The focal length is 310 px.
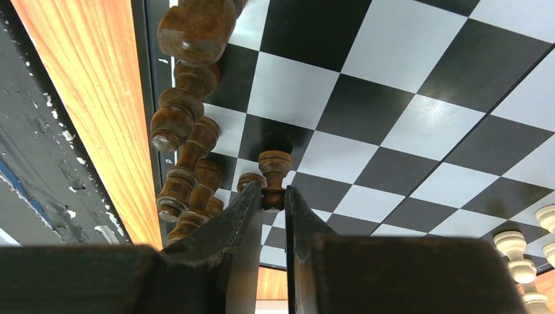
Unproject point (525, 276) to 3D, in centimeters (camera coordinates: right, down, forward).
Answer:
(14.0, 6.8, 17.1)

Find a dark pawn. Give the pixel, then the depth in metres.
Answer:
[275, 164], 0.144 metres

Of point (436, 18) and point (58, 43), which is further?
point (58, 43)

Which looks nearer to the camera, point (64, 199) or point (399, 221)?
point (399, 221)

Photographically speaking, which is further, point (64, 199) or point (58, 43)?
point (64, 199)

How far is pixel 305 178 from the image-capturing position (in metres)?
0.17

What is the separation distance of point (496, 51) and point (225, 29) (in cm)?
9.2

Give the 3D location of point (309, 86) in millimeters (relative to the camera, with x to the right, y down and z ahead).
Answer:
(13, -28, 123)

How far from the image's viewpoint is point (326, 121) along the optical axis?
5.35 inches

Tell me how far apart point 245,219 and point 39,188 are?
22.5 centimetres

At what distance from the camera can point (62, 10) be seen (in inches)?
5.05

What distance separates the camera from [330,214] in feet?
0.63

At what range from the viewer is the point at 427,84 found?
0.382 ft

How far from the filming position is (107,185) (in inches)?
8.95

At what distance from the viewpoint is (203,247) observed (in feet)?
0.24

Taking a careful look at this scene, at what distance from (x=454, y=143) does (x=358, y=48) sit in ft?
0.22

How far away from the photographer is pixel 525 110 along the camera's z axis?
0.12m

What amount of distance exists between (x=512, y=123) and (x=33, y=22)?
0.21 meters
